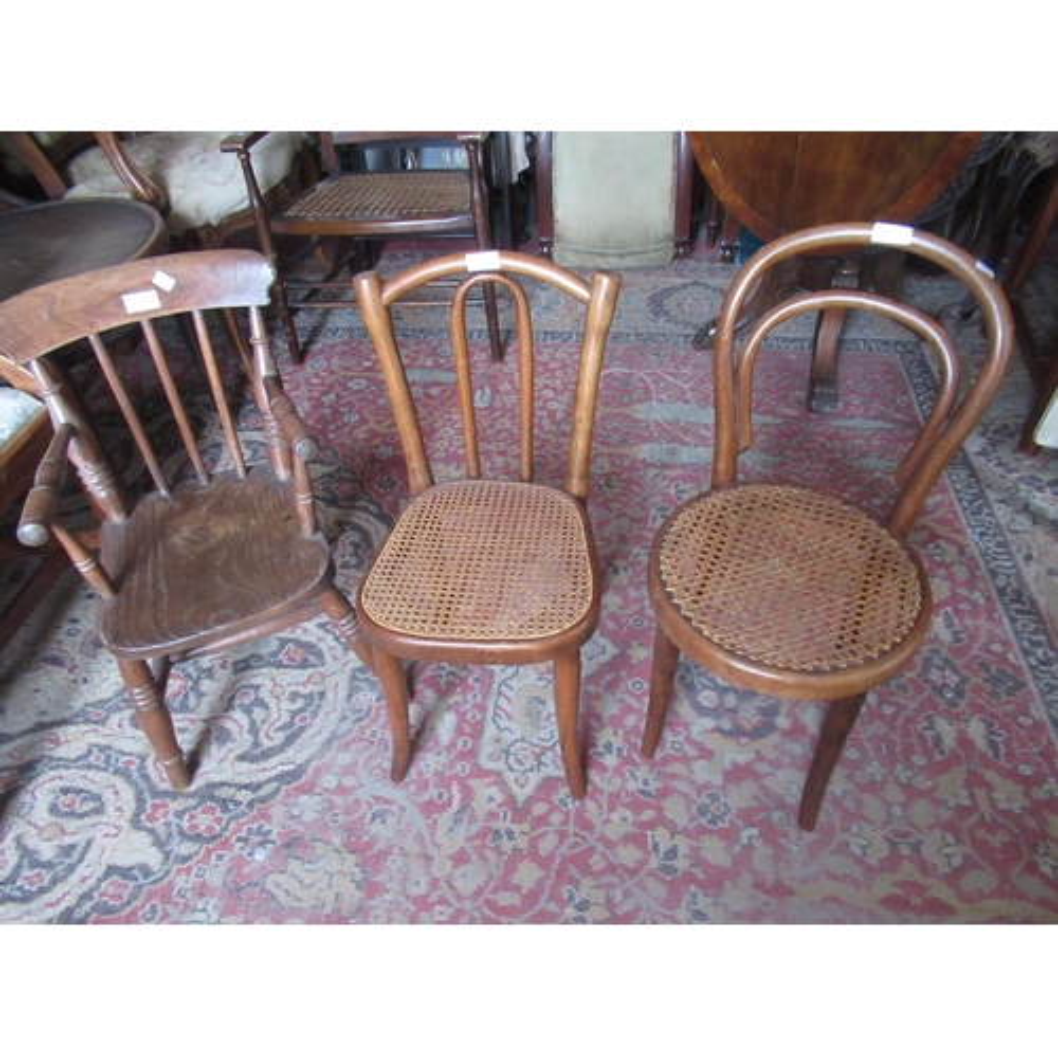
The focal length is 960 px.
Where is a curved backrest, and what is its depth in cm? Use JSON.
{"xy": [949, 388], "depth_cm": 98.5}
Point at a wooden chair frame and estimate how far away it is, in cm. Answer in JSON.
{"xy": [900, 513], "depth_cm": 104.2}
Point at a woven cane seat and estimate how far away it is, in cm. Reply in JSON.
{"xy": [790, 578], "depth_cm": 99.0}
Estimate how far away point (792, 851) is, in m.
1.106
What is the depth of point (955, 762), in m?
1.173
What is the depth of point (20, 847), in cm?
114.9
